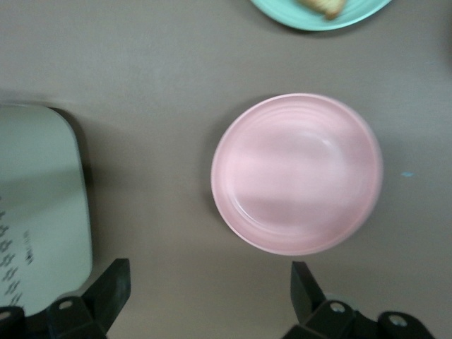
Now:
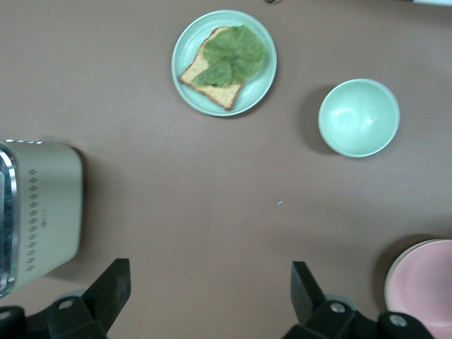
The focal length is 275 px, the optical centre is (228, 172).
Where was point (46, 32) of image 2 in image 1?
out of view
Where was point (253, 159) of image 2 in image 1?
[367, 108]
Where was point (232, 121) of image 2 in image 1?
[333, 40]
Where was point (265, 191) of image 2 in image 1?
[385, 157]
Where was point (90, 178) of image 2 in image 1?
[92, 157]
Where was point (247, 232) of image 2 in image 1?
[353, 221]
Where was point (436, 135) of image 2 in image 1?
out of view
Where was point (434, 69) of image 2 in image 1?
out of view
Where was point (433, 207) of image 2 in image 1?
out of view
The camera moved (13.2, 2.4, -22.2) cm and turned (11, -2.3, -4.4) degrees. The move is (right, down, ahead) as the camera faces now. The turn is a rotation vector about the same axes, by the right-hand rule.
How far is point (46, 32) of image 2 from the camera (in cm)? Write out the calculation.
Match in image 1: out of view, so can't triangulate
Estimated depth ≈ 56.9 cm
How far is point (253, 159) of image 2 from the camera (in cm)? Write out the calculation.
Match in image 1: (367, 108)
Lens distortion: small
Corrected for the turn = (367, 108) rotated by (-11, 2.3, 4.4) degrees = (380, 172)
Shift in x = 380 - 253 = 127 px
Pixels from centre = 380 - 228 = 152 px
Depth = (focal length · move right - pixels from centre · move ahead) / shift = (275 · 13.2 - 152 · (-22.2)) / 127 = (3630 - (-3374.4)) / 127 = 7004.4 / 127 = 55.2 cm
